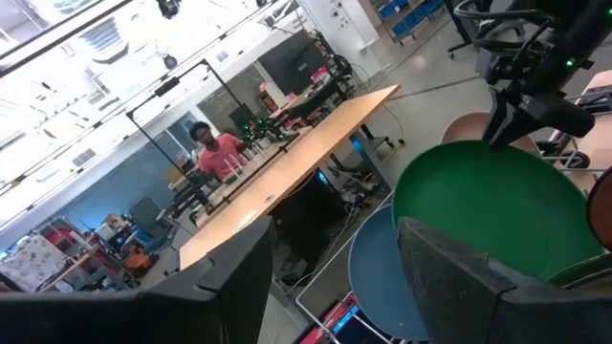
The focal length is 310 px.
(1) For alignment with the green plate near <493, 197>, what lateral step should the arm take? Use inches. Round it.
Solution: right: 10
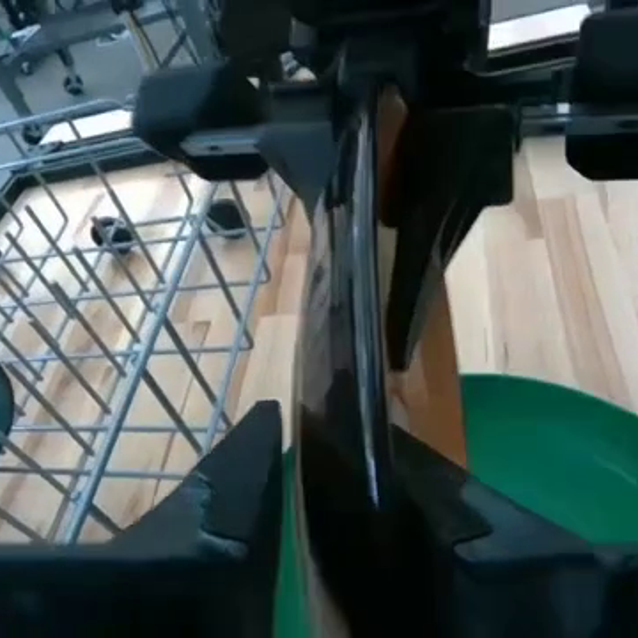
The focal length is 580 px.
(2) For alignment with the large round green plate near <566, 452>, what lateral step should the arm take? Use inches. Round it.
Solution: right: 6
